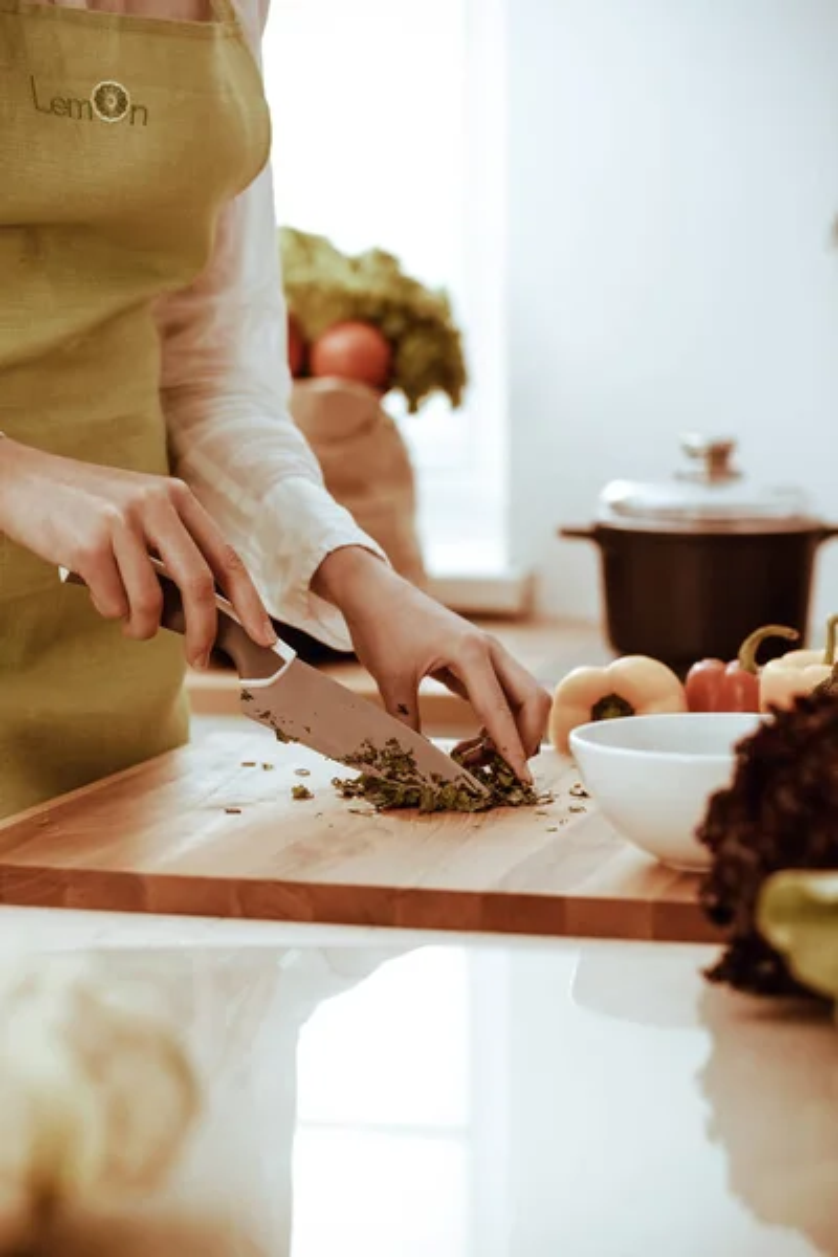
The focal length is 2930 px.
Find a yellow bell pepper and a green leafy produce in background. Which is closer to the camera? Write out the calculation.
Yellow bell pepper: pixel (612, 696), depth ≈ 225.5 cm
Green leafy produce in background: pixel (380, 306), depth ≈ 330.0 cm
Comparison: 225.5 < 330.0
Closer: yellow bell pepper
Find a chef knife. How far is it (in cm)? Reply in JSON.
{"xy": [313, 702], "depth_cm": 193.8}
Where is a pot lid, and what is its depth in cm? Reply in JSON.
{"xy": [704, 495], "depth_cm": 295.9}
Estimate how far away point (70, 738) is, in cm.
208.4
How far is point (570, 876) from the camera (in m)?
1.782
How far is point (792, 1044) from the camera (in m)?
1.565
